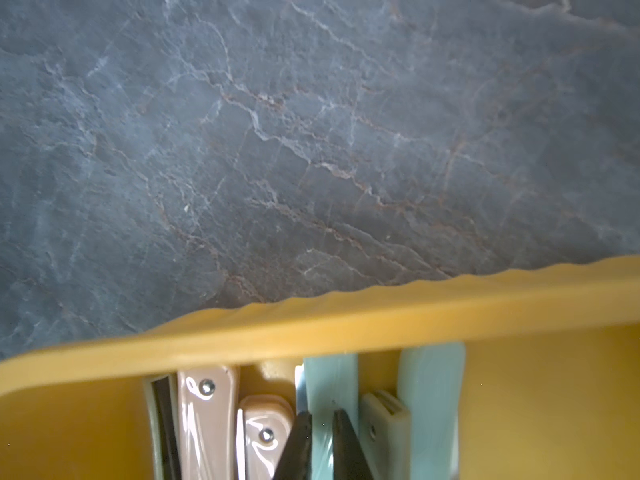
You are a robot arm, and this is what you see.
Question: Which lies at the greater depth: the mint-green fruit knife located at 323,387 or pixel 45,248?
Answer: pixel 45,248

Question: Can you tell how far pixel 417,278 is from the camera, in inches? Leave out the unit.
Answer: 4.4

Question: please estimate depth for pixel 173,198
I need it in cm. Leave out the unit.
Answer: 12.1

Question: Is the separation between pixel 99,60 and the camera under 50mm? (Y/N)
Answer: N

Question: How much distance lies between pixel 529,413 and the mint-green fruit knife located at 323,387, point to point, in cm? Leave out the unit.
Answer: 8.2

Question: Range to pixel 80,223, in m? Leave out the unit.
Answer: 0.126

